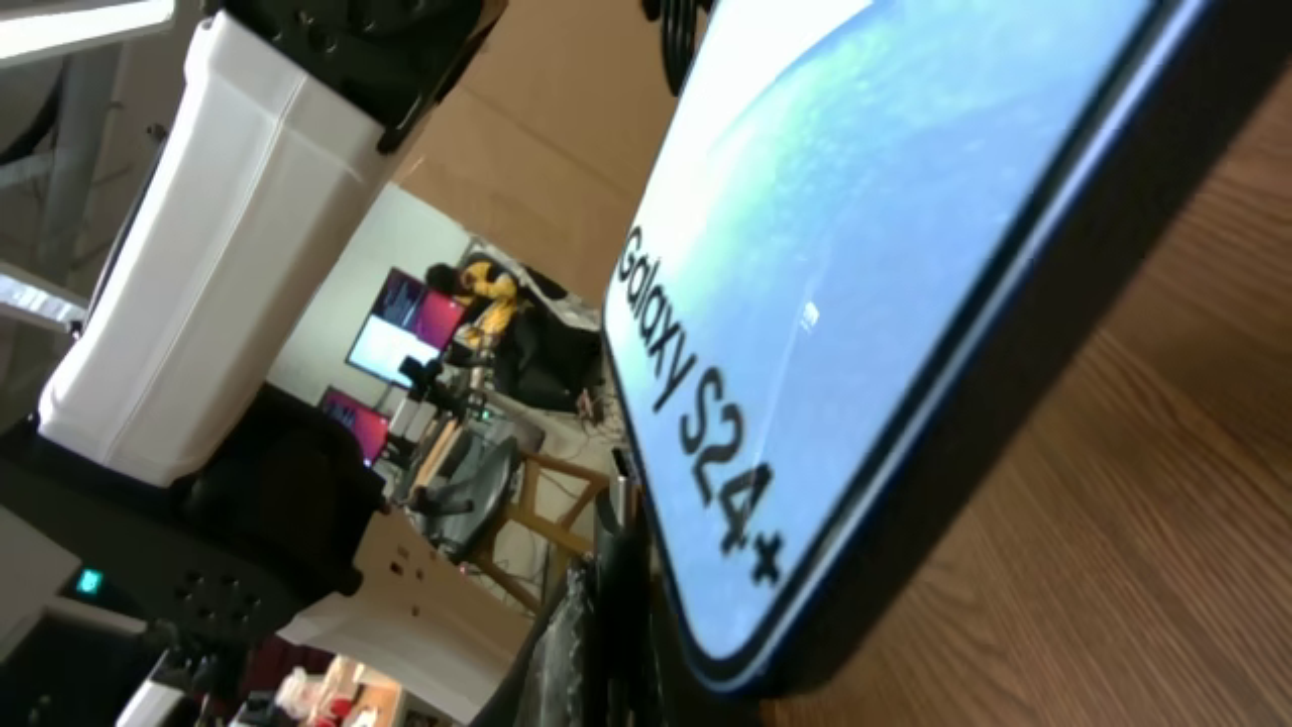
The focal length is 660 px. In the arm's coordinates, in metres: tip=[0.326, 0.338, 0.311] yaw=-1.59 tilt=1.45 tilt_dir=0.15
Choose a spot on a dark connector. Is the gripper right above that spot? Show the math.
Dark connector: at (614, 618)
Going straight down, the gripper lands: below the image
Error right in the image ≈ 0.008 m
Error up in the image ≈ -0.011 m (measured in the arm's xy plane; from this camera angle, the point appears above the landing spot)
Image right, in the arm's axes = (cos(yaw), sin(yaw)) = (cos(-1.59), sin(-1.59)) = (-0.019, -1.000)
Image up, in the arm's axes = (-sin(yaw), cos(yaw)) = (1.000, -0.019)
Move = error right × image right + error up × image up = 0.008 × (-0.019, -1.000) + (-0.011) × (1.000, -0.019) = (-0.011, -0.008) m
New position = tip + move = (0.326, 0.338) + (-0.011, -0.008) = (0.315, 0.330) m
Length of the move = √((-0.011)² + (-0.008)²) = 0.014 m
Lined up (within 0.02 m)? 0.014 < 0.02, so yes
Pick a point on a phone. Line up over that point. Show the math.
Phone: at (848, 303)
Going straight down, the gripper lands: below the image
Error right in the image ≈ 0.057 m
Error up in the image ≈ -0.017 m (measured in the arm's xy plane; from this camera angle, the point appears above the landing spot)
Image right, in the arm's axes = (cos(yaw), sin(yaw)) = (cos(-1.59), sin(-1.59)) = (-0.019, -1.000)
Image up, in the arm's axes = (-sin(yaw), cos(yaw)) = (1.000, -0.019)
Move = error right × image right + error up × image up = 0.057 × (-0.019, -1.000) + (-0.017) × (1.000, -0.019) = (-0.018, -0.057) m
New position = tip + move = (0.326, 0.338) + (-0.018, -0.057) = (0.308, 0.281) m
Length of the move = √((-0.018)² + (-0.057)²) = 0.060 m
Lined up before moving (within 0.02 m)? 0.060 ≥ 0.02, so no
